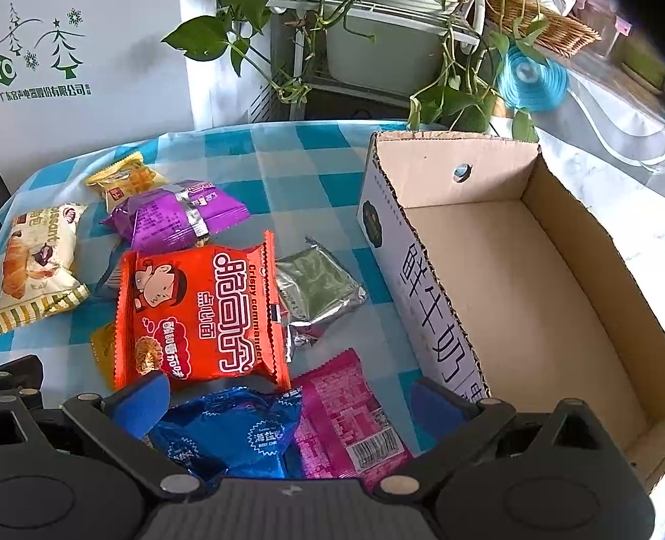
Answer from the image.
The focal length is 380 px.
Question: Does the orange noodle packet at pixel (200, 315) or the long cardboard box at pixel (531, 253) sit farther from the camera? Tell me briefly.
Answer: Farther: the long cardboard box

Question: Of the point at (36, 178) and the point at (19, 260), which sits deeper in the scene? Answer in a sentence.
Answer: My answer is the point at (36, 178).

Question: How far does the point at (280, 402) lie from the point of view of this shot (cm)? Roughly is fine. Tell me briefly.
Answer: About 19 cm.

Question: For the log: distance between the long cardboard box at pixel (531, 253) and the orange noodle packet at pixel (200, 315) (cm)? Roughly is fine. Tell me briefly.
Answer: 29 cm or so.

Question: How far is the point at (143, 273) from where the picture was taken (cm)? Roughly is fine. Tell me briefly.
Answer: Around 21 cm.

